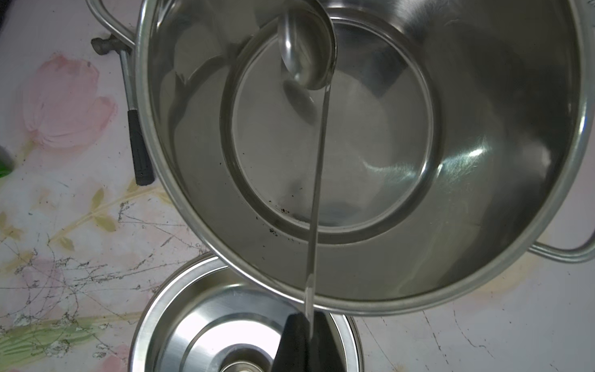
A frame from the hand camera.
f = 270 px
Measured from the camera, is the surface at (53, 314) farther than the surface at (548, 148)? True or false?
True.
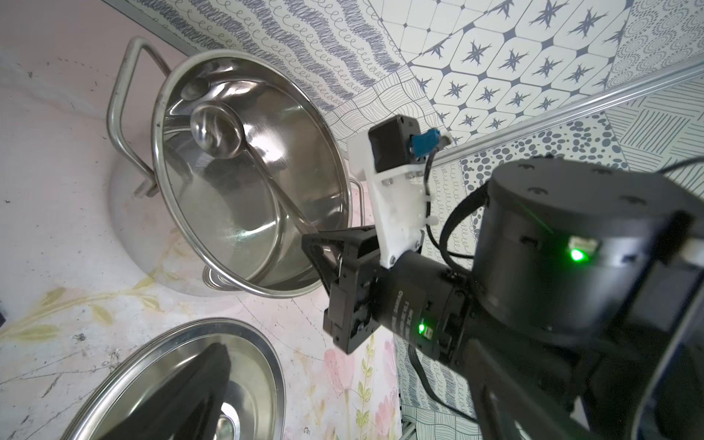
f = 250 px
Measured from the camera, is the surface at (312, 426) farther than the surface at (128, 379)? True or false?
True.
